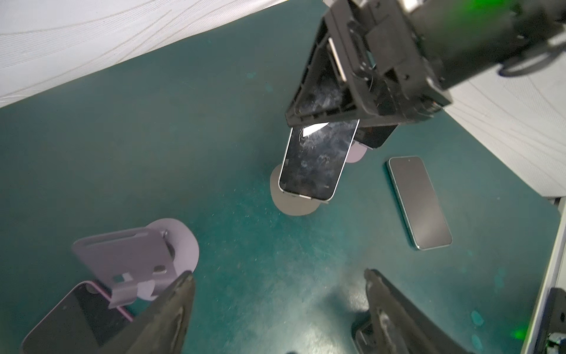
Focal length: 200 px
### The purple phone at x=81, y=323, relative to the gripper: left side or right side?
Left for the purple phone at x=81, y=323.

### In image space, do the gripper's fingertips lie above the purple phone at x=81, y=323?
Yes.

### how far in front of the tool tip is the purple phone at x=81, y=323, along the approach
I'd say 56 mm.

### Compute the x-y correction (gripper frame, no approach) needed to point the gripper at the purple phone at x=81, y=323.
Move the gripper 210 mm to the left and 142 mm down.

